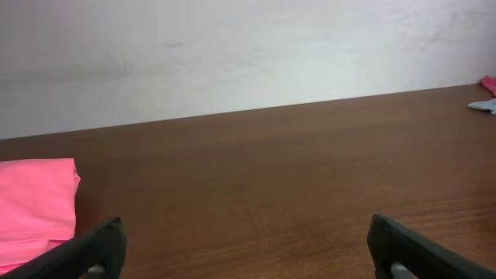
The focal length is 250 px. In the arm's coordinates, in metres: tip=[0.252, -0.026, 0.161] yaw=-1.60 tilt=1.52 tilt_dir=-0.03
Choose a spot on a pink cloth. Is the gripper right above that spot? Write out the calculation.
Pink cloth: at (39, 180)
Spot straight below the gripper: below the image
Gap right in the image: about -0.277 m
Gap up in the image: about 0.188 m
Image right, in the arm's axes = (cos(yaw), sin(yaw)) = (cos(-1.60), sin(-1.60)) = (-0.029, -1.000)
Image up, in the arm's axes = (-sin(yaw), cos(yaw)) = (1.000, -0.029)
Move = gap right * image right + gap up * image up = -0.277 * (-0.029, -1.000) + 0.188 * (1.000, -0.029) = (0.196, 0.272) m
New position = tip + move = (0.252, -0.026) + (0.196, 0.272) = (0.448, 0.246) m
Length of the move = sqrt(0.196^2 + 0.272^2) = 0.335 m
Lined up (within 0.02 m)? 0.335 >= 0.02, so no
